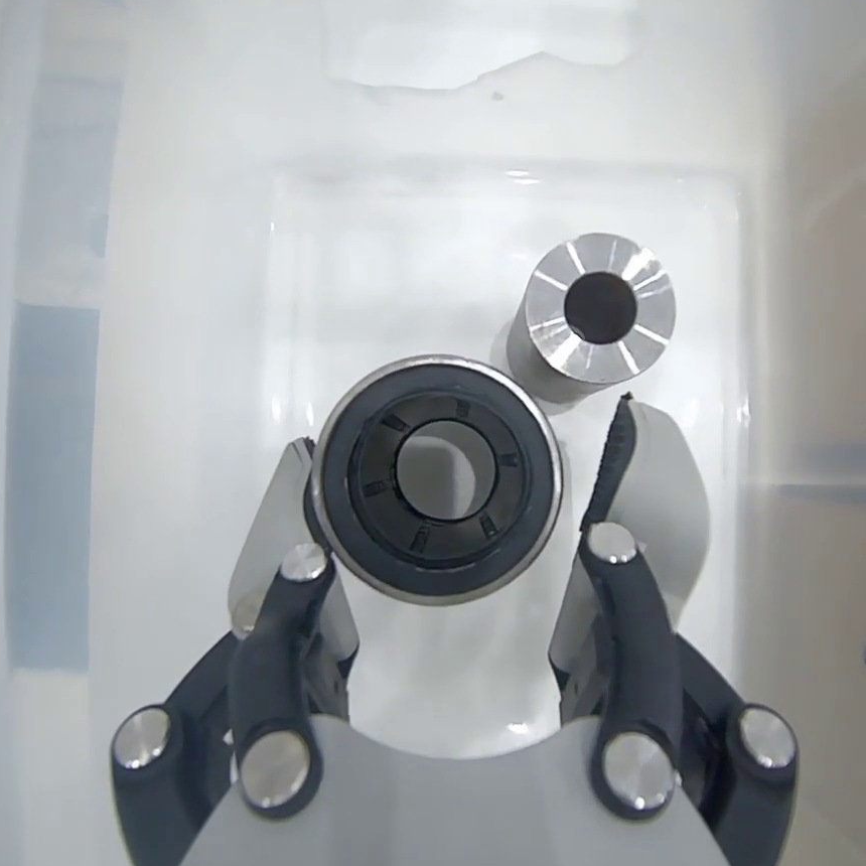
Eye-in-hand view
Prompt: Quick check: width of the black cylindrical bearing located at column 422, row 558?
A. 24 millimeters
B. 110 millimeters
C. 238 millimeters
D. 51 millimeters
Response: D

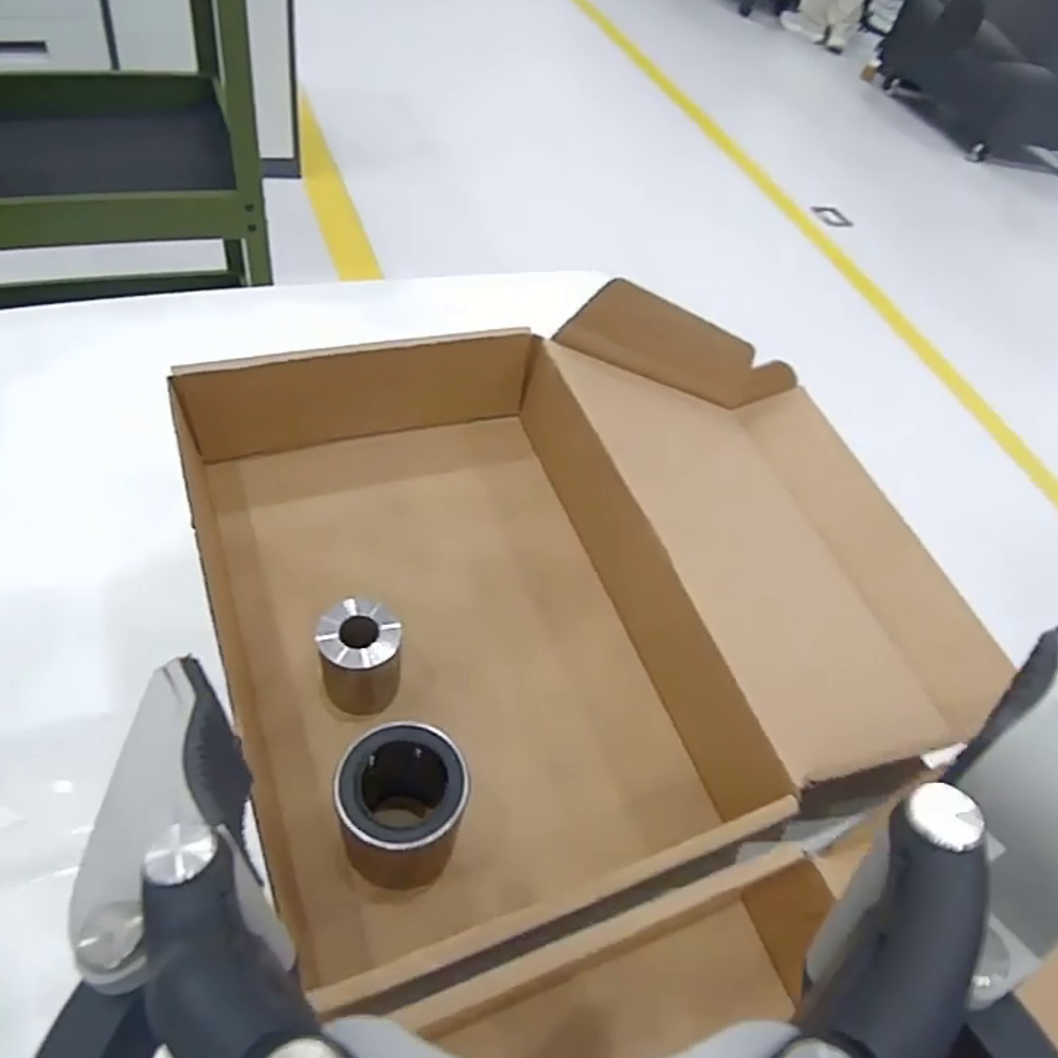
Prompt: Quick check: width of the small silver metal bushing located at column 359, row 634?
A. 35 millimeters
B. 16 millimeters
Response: A

